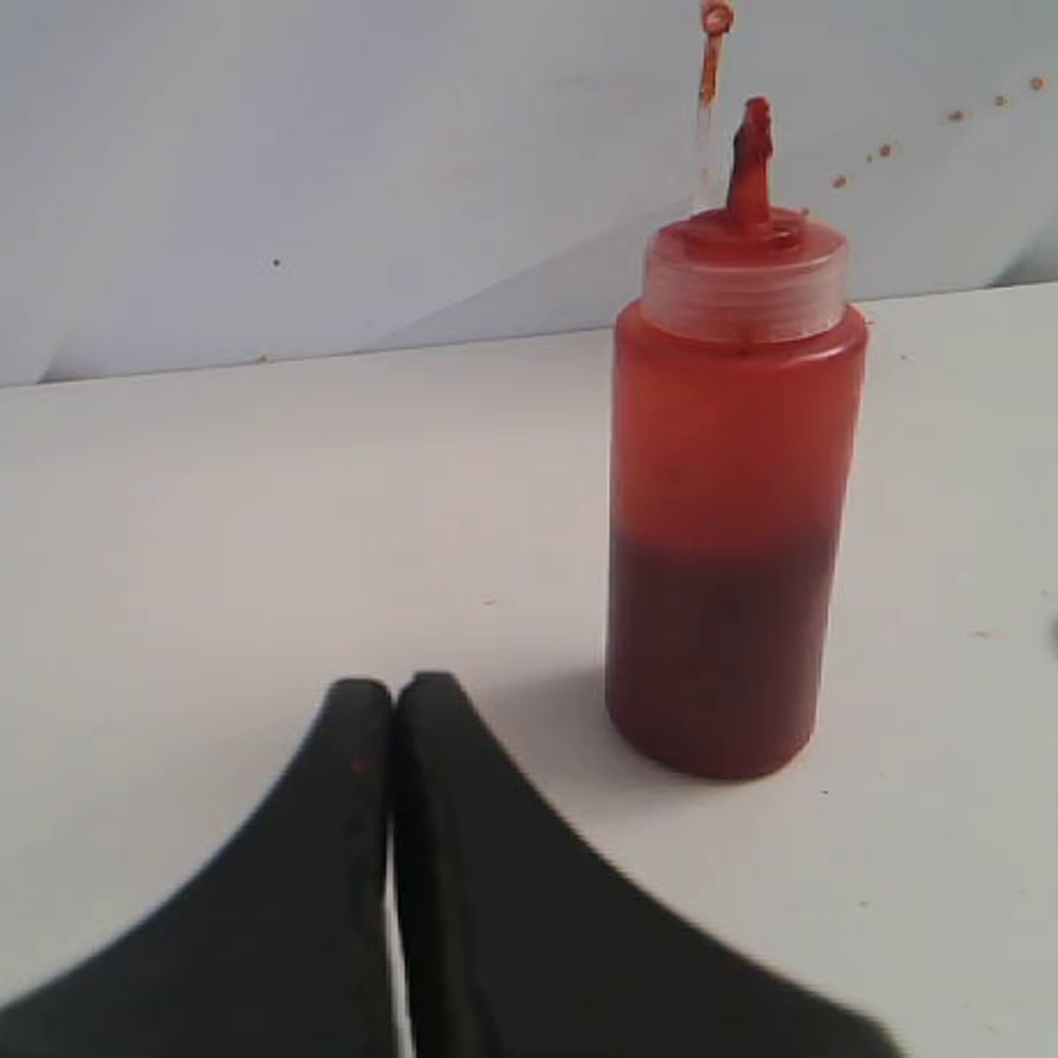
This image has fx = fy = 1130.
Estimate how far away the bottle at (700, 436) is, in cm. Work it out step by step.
Real size: about 6.7 cm
Opposite edges: (613, 428), (853, 450)
Apparent size = sqrt((853 - 613)^2 + (450 - 428)^2) = 241 px
Depth = focal length * real size / apparent size = 1130 * 6.7 / 241 = 31.4 cm
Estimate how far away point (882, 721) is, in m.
0.389
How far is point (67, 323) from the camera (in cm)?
67.5
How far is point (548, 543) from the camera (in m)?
0.499
